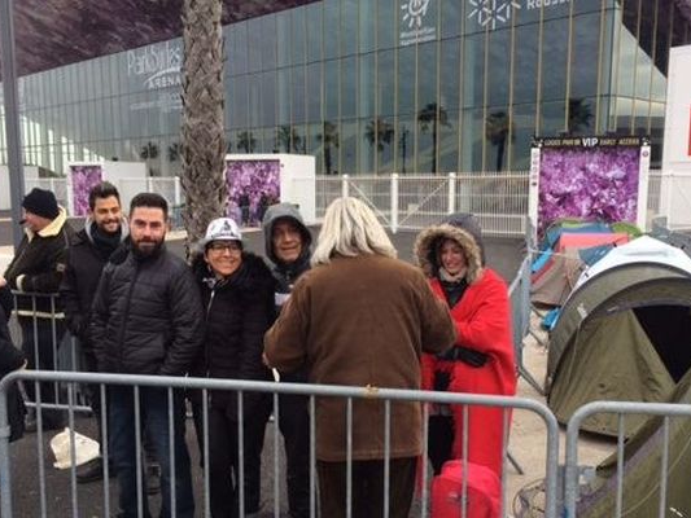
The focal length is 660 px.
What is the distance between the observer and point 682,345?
225 inches

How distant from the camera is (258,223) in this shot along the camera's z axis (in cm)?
2419

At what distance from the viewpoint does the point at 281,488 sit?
13.8 ft

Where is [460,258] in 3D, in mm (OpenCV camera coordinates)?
(597, -3, 3386)

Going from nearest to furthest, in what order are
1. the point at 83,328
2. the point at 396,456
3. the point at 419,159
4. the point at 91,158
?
the point at 396,456
the point at 83,328
the point at 419,159
the point at 91,158

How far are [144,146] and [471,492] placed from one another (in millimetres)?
40900

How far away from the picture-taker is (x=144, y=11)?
35276mm

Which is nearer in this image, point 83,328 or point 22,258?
point 83,328

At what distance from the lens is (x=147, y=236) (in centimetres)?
336

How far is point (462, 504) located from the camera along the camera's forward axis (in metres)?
2.75

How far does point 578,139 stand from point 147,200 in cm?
1520

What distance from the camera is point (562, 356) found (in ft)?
18.4

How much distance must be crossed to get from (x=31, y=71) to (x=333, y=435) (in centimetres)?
5341

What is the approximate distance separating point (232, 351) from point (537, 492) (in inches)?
85.3

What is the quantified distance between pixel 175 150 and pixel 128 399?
3713cm

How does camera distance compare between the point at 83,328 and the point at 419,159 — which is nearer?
the point at 83,328

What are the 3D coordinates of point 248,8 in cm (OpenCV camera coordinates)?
(-496, -1280, 3356)

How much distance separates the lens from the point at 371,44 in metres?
30.0

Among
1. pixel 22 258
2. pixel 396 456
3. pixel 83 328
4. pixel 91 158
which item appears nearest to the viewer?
pixel 396 456

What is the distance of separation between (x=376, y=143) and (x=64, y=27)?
21755mm

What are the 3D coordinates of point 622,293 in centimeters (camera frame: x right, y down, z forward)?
(222, 27, 522)

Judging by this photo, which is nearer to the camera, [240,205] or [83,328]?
[83,328]

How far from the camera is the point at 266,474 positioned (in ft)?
14.5
